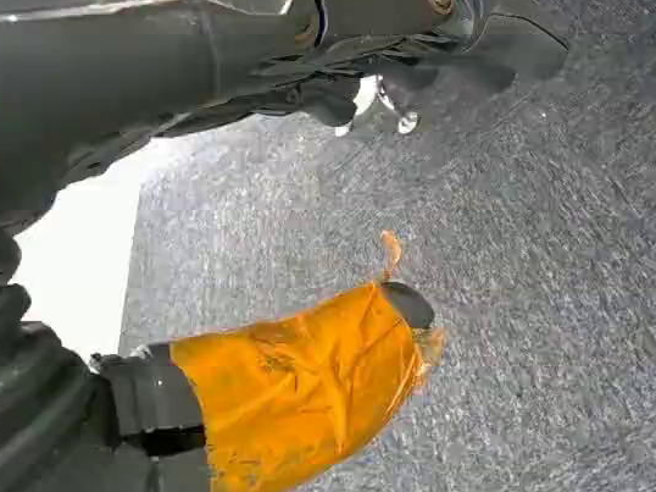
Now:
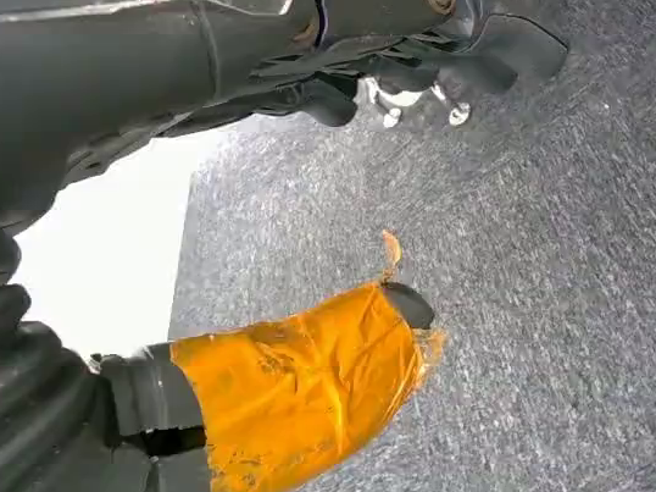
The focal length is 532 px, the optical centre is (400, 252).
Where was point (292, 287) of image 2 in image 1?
[246, 295]
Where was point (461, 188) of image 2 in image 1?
[411, 194]
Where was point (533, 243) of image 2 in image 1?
[478, 245]
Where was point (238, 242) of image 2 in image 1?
[190, 251]
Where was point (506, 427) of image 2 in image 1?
[456, 420]
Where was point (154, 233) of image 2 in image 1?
[102, 245]
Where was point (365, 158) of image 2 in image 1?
[317, 166]
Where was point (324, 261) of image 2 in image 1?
[279, 268]
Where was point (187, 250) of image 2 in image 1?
[137, 262]
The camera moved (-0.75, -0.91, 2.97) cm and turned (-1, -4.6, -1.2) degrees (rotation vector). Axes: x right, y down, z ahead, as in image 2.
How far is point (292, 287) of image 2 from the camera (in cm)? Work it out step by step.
In image 1: (246, 295)
Lens distortion: small
With the camera's turn undone = (246, 295) rotated by (1, 4.6, 1.2) degrees = (291, 282)
Parallax in y = 282 − 287 = -5 px, too small to triangulate
Depth ≈ 118.5 cm
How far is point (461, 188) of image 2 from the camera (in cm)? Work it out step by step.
In image 1: (411, 194)
Lens distortion: small
With the camera's turn undone = (411, 194) rotated by (1, 4.6, 1.2) degrees = (455, 185)
Parallax in x = 455 − 461 = -6 px, too small to triangulate
Depth ≈ 93.5 cm
